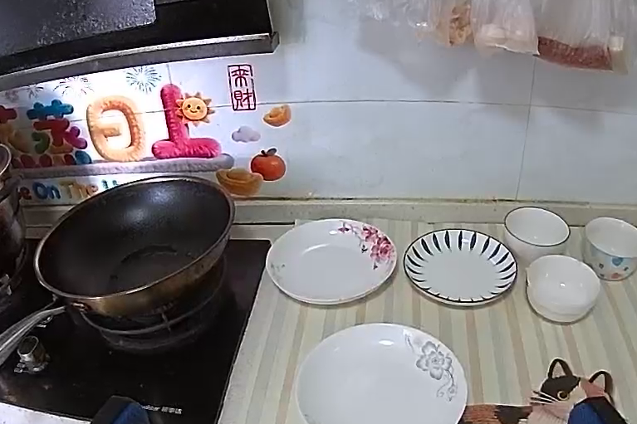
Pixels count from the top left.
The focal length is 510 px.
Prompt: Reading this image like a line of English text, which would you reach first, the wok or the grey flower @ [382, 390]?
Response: The wok.

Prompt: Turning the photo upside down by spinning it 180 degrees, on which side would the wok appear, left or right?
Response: Right.

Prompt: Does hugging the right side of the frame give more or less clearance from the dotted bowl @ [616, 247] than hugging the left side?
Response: Less.

